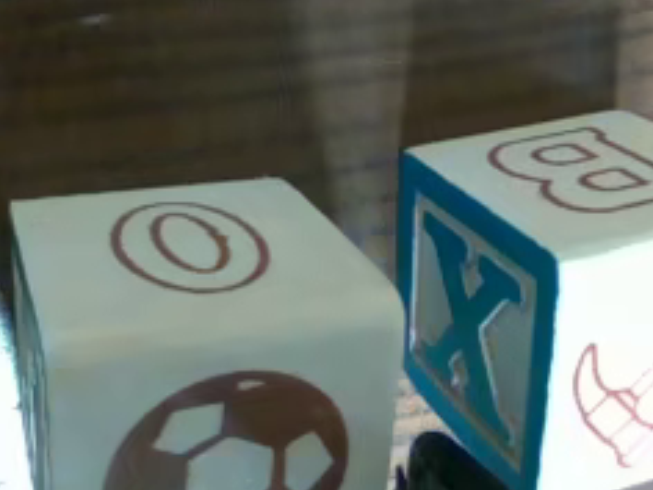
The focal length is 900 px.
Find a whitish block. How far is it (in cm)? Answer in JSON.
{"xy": [604, 250], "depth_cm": 7.9}
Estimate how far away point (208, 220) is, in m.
0.090
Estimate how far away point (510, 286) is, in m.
0.086
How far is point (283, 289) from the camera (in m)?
0.078
